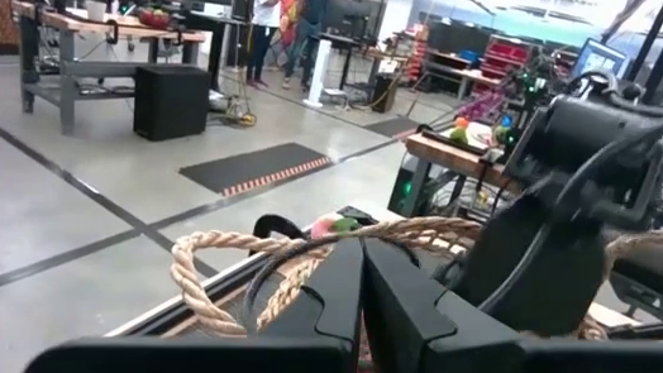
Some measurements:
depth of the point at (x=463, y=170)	175 cm
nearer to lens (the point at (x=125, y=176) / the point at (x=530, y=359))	the point at (x=530, y=359)
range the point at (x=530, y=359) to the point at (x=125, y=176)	309 cm
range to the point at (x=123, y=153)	309 cm
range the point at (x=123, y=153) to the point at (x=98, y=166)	29 cm
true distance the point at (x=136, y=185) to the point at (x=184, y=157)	65 cm
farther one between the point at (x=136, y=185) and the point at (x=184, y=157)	the point at (x=184, y=157)
